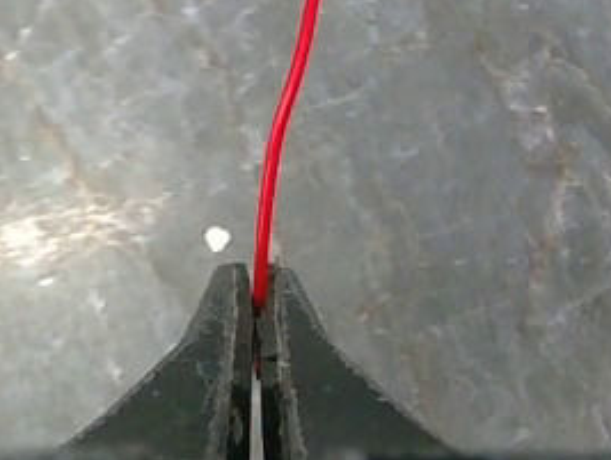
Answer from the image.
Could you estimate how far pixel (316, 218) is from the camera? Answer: About 26.5 cm from the camera.
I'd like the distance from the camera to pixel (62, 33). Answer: Close to 24.8 cm.
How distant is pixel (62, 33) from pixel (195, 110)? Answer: Around 4.3 cm.
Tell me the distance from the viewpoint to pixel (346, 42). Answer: Pixel (346, 42) sits about 25.4 cm away.
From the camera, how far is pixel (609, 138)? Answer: Approximately 26.6 cm.
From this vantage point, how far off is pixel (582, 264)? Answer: 27.4 cm from the camera.
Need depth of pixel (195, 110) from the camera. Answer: Somewhere near 25.6 cm.
